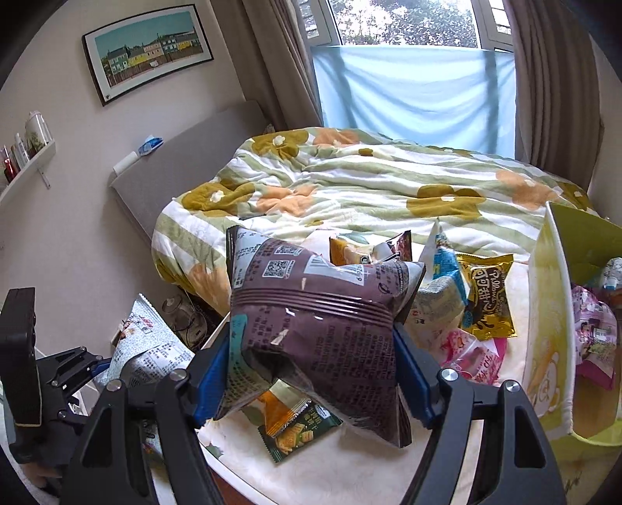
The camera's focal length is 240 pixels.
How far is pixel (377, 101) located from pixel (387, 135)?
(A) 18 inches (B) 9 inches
(B)
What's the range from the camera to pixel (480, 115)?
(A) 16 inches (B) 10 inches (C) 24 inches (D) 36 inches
(D)
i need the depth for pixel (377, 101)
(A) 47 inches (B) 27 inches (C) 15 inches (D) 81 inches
(A)
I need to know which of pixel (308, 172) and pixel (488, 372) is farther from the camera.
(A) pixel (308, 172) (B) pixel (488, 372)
(A)
